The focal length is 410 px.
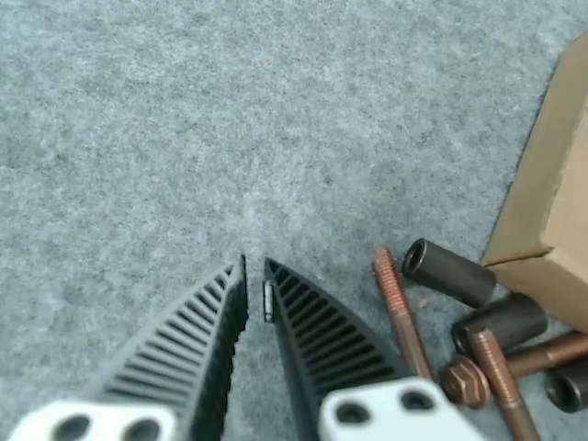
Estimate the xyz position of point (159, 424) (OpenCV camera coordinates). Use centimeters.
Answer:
(-2.2, 3.3, 6.9)

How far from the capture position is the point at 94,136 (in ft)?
0.564

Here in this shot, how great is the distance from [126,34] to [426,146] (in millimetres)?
149

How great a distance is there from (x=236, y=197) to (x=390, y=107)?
88 mm

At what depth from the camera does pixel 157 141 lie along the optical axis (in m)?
0.175

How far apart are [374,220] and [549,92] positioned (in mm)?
124

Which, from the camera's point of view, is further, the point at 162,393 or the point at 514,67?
the point at 514,67

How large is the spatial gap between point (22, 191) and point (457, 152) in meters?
0.188

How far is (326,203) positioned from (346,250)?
2.2 cm

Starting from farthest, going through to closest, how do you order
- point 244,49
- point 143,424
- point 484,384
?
point 244,49 → point 484,384 → point 143,424

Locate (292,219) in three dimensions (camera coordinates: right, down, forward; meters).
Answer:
(0.000, -0.003, 0.174)

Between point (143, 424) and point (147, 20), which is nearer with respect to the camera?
point (143, 424)

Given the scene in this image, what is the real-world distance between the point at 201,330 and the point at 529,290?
0.140 meters

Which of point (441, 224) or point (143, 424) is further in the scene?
point (441, 224)

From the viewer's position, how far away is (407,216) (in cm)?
18.3

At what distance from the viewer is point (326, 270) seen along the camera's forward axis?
0.169 meters

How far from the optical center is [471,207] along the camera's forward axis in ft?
0.625

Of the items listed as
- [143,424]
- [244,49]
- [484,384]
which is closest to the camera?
[143,424]

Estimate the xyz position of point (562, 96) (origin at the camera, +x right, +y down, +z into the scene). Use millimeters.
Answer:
(130, -63, 200)

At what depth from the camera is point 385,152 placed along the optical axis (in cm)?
19.2

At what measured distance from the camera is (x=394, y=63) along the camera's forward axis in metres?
0.209

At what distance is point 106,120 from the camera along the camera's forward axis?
0.175m

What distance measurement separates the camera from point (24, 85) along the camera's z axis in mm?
175
